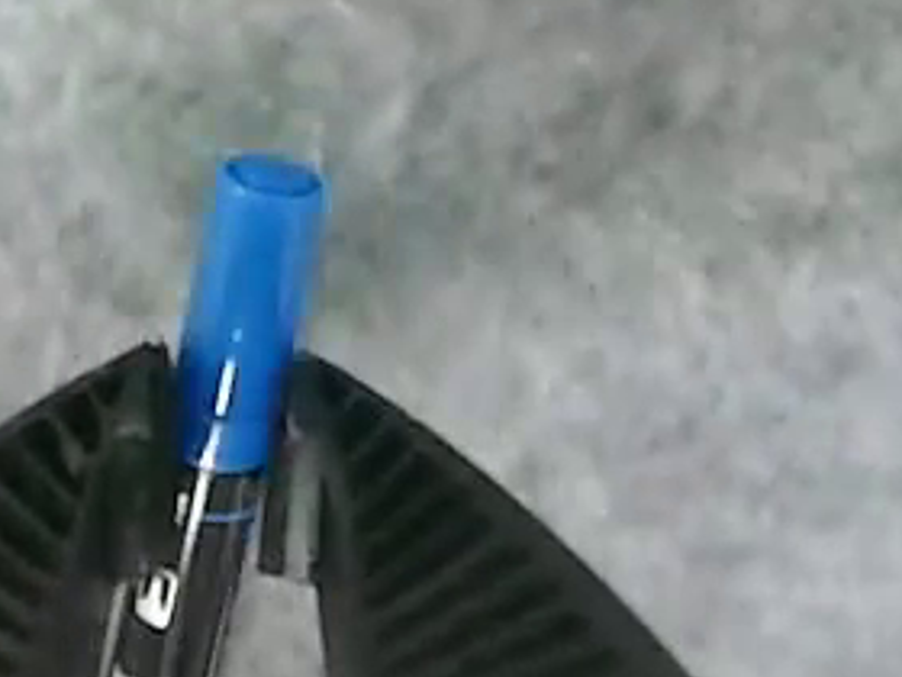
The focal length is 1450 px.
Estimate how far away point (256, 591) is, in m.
0.14
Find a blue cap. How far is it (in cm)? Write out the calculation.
Location: (246, 256)
Opposite edges: (216, 468), (277, 154)
Apparent span = sqrt((277 - 216)**2 + (468 - 154)**2) = 320 px
Actual span ~ 2.7 cm
Depth = focal length * actual span / apparent span = 1450 * 2.7 / 320 = 12.2 cm
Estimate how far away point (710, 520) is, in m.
0.14
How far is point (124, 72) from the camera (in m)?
0.13
